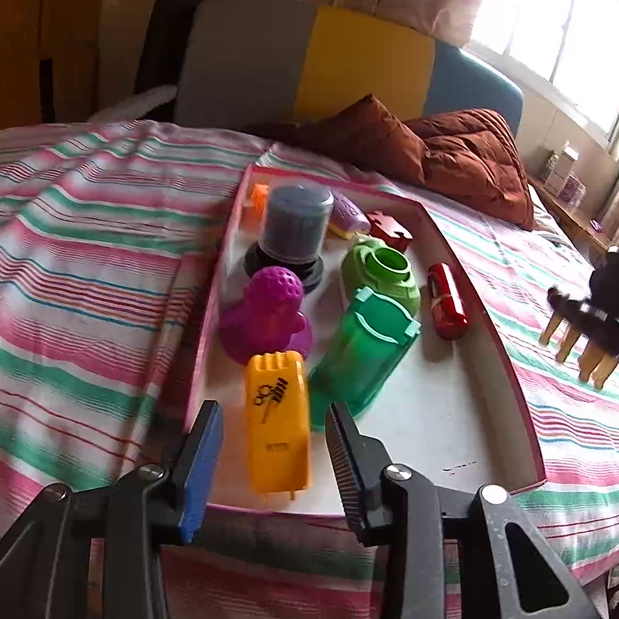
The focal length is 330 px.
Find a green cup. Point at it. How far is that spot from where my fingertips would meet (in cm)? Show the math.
Where the fingertips would meet: pixel (273, 406), depth ≈ 13.1 cm
Green cup: pixel (364, 356), depth ≈ 13.9 cm
Ahead = object depth - fingertip depth = 13.9 - 13.1 = 0.8 cm
Right of the fingertips ≈ 4.0 cm
Down from the fingertips ≈ -1.9 cm
Straight-line distance = sqrt(ahead^2 + right^2 + down^2) = sqrt(0.8^2 + 4.0^2 + (-1.9)^2) = 4.5 cm
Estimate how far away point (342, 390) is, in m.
0.160
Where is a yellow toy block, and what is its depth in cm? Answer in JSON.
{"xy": [278, 426], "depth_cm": 12.3}
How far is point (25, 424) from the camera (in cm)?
12.8
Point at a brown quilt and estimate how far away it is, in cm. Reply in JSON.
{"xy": [442, 160], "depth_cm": 42.0}
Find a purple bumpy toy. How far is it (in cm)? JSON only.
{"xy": [267, 313], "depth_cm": 16.5}
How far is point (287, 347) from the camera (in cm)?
18.4
